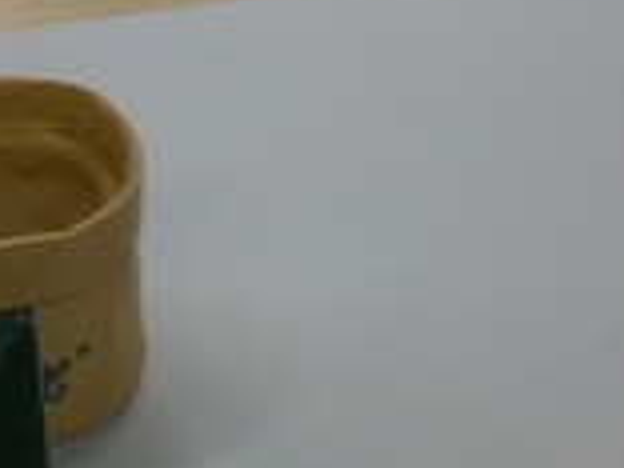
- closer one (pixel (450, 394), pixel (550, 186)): Pixel (450, 394)
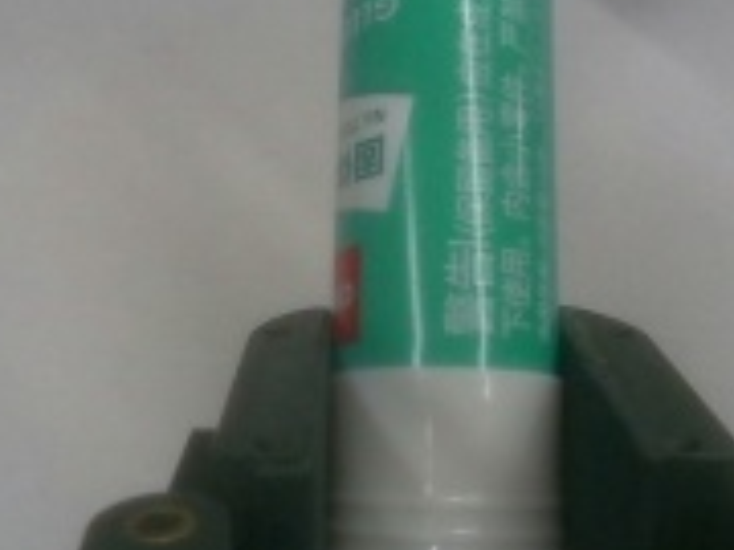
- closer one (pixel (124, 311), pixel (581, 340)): Pixel (581, 340)
